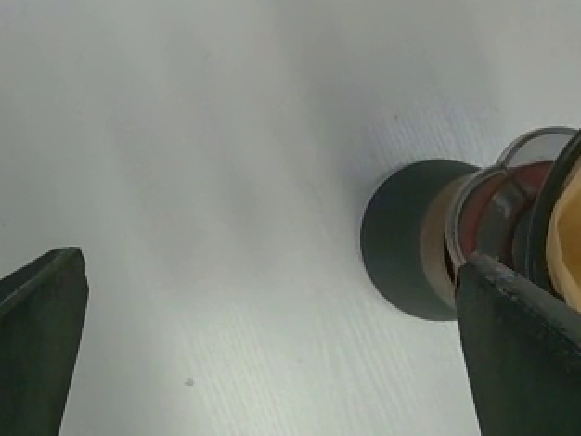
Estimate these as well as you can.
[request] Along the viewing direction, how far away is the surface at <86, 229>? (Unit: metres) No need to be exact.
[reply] Approx. 0.39 metres
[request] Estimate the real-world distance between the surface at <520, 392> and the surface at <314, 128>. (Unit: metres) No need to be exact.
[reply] Approx. 0.31 metres
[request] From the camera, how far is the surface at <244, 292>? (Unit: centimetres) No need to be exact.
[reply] Approx. 40 centimetres
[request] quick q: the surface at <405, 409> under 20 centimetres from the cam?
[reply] Nope
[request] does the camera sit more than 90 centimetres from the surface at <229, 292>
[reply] Nope
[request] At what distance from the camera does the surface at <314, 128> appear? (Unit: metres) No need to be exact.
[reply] Approx. 0.41 metres
